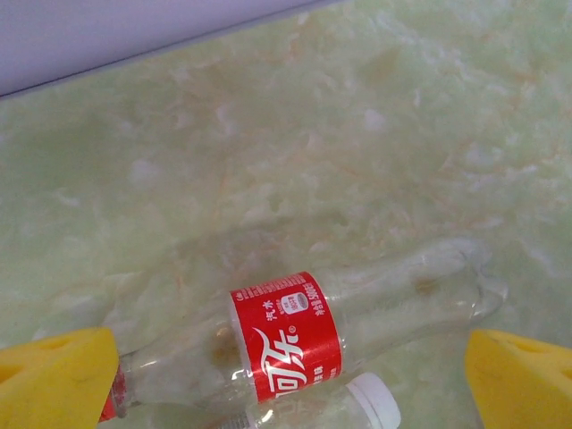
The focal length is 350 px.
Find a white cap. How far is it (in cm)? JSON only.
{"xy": [368, 389], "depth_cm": 19.2}
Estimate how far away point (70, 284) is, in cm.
21.5
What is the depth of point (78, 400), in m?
0.080
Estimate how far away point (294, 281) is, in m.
0.194
